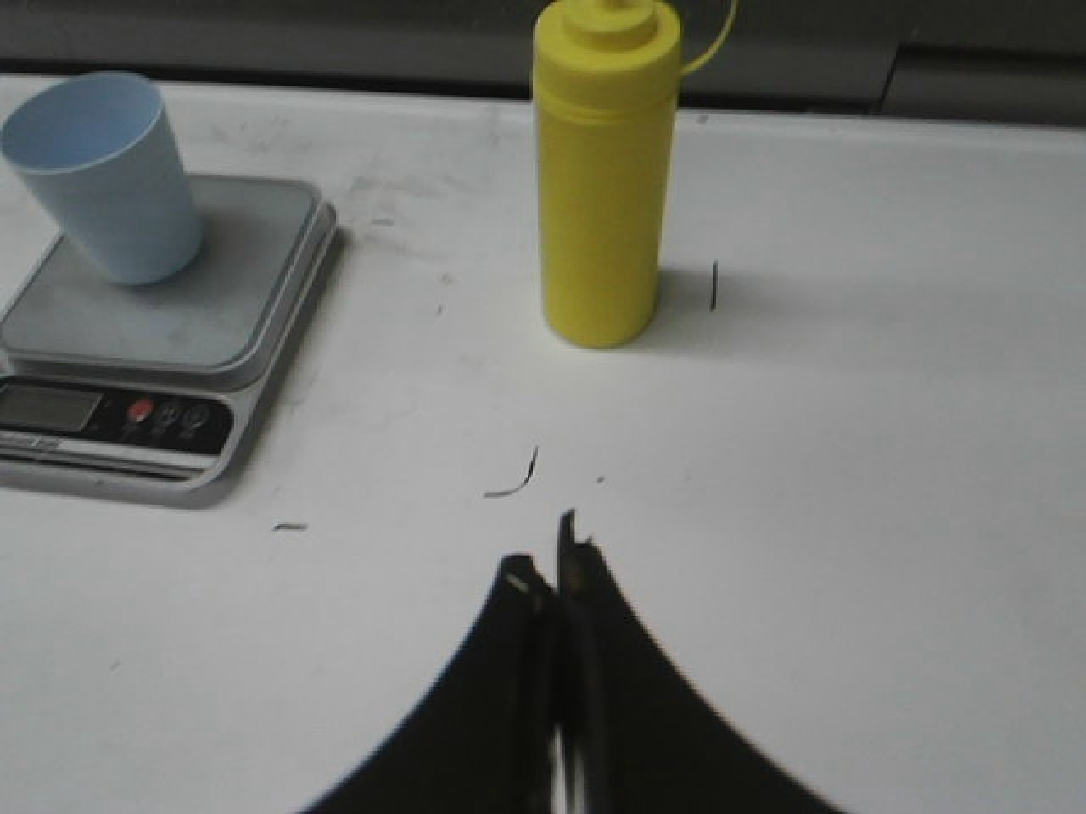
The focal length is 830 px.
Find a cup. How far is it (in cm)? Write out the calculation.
Position in the image: (89, 143)
Edges: (56, 220), (171, 134)
Apparent span = √((171 − 56)² + (220 − 134)²) = 144 px
Real span ≈ 6.9 cm
Distance from the camera = focal length × real span ÷ apparent span = 830 × 6.9 ÷ 144 = 39.8 cm
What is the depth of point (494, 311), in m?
0.485
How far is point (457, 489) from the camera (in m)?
0.412
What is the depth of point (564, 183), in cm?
38.0
